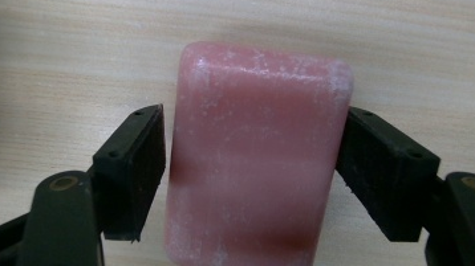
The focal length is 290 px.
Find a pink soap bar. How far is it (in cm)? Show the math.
Location: (262, 107)
Edge pixels: (172, 151), (333, 167)
Size in pixels = √((333 - 172)² + (167 - 151)²) = 162 px
Actual size ≈ 4.3 cm
Distance = focal length × actual size / size in pixels = 290 × 4.3 / 162 = 7.7 cm
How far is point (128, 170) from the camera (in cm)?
6.5
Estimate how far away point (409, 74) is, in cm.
10.9
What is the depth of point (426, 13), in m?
0.104
